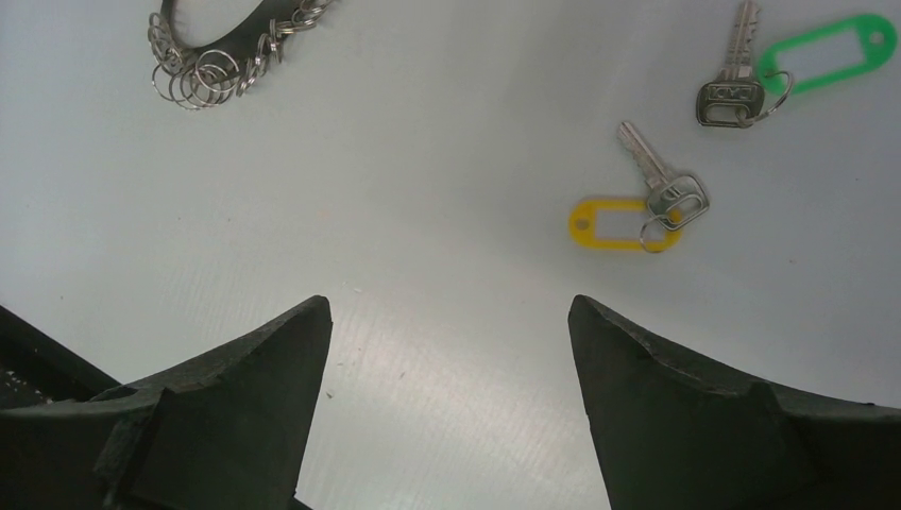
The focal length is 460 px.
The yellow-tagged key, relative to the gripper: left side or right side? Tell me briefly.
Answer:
Right, no doubt.
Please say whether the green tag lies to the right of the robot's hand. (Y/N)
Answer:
Y.
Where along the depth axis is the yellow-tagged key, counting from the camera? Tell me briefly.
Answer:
208 millimetres or so.
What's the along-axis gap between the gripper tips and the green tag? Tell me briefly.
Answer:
The green tag: 93 millimetres.
